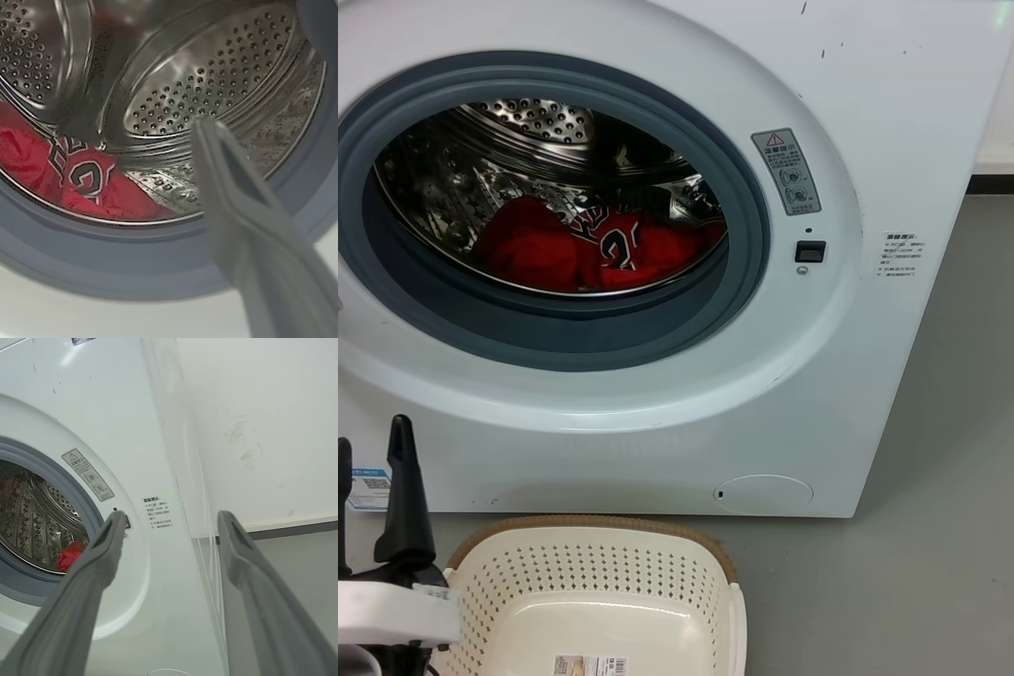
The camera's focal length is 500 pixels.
In terms of depth, which comes first from the camera: the surface at (47, 163) or the surface at (135, 83)?
It's the surface at (47, 163).

which is deeper the surface at (180, 224) or the surface at (305, 281)
Looks like the surface at (180, 224).

Can you tell how far the surface at (17, 129) is from the camera (metres)?
Looks like 0.518 metres.

How far away does the surface at (242, 26) sit from the point where this was shot (metres)?
The depth is 0.716 metres.

Camera-to-surface at (81, 71) range (metres)?
The depth is 0.728 metres.

